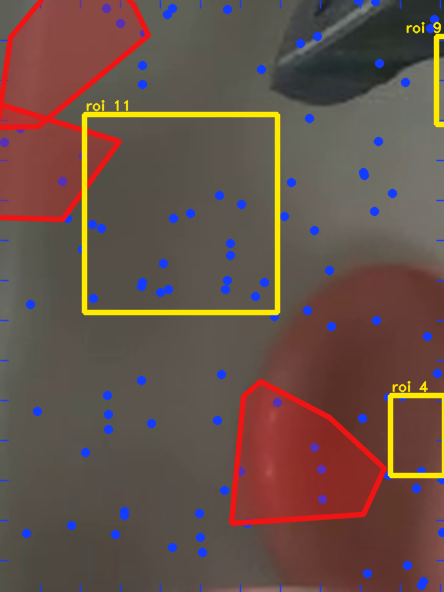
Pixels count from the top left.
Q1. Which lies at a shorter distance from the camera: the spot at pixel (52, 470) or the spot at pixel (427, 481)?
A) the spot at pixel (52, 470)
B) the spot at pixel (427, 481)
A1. B

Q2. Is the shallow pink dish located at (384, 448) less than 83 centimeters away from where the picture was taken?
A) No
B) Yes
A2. B

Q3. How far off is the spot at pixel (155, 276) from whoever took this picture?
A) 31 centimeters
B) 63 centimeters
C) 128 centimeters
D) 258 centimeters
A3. B

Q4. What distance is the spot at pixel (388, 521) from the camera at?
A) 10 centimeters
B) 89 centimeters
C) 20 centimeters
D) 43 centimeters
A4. D

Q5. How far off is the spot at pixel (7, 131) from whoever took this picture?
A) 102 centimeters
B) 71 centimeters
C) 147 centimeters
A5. B

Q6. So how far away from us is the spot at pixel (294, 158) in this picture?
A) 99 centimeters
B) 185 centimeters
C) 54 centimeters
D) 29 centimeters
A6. C

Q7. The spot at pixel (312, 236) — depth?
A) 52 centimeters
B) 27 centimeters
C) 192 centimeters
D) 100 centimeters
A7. A

